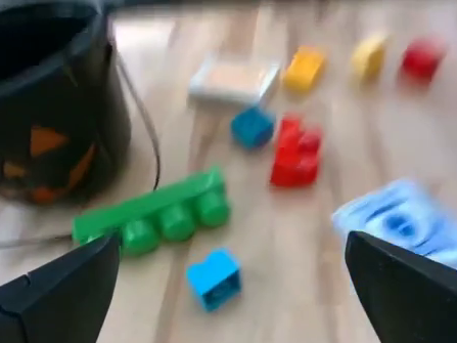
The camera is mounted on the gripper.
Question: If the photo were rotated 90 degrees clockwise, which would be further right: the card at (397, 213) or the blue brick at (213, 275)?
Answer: the card

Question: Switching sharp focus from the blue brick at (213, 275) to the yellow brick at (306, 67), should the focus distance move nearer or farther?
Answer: farther

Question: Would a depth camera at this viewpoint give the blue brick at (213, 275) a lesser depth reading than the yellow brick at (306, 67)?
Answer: yes

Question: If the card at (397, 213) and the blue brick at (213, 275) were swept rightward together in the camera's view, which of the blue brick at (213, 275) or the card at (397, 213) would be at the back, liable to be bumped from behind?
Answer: the blue brick

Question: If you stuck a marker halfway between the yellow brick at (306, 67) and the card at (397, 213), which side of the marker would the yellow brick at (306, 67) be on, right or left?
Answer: left

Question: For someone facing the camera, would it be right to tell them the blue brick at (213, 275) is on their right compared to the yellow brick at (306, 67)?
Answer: yes

